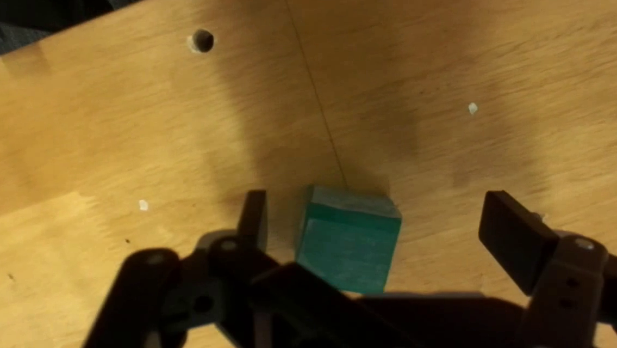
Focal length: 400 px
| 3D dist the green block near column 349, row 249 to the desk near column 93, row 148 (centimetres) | 13 |
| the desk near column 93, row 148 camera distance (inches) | 7 |
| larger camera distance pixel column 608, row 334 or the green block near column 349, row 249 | pixel column 608, row 334 |
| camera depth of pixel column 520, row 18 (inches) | 7 |
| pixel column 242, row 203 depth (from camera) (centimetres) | 19 |
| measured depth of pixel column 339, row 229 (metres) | 0.16 |
